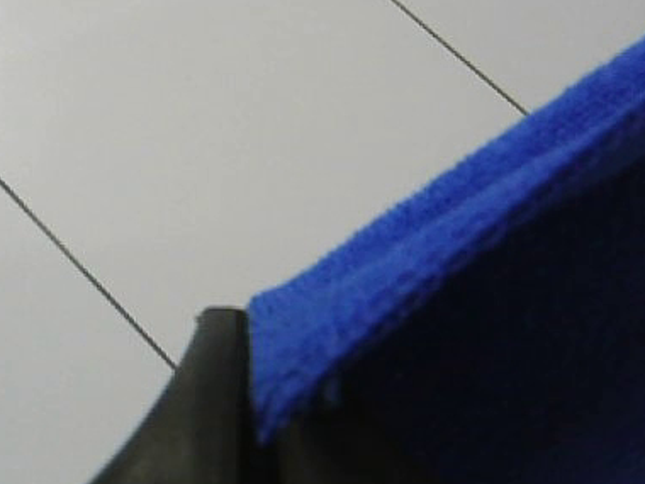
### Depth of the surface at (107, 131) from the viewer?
Its depth is about 29.9 in.

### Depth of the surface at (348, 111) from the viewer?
Its depth is about 30.2 in.

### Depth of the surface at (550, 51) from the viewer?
Its depth is about 31.0 in.

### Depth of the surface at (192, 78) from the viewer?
Its depth is about 30.1 in.

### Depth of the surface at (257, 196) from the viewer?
Its depth is about 29.8 in.

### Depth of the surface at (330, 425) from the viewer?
Its depth is about 3.5 in.

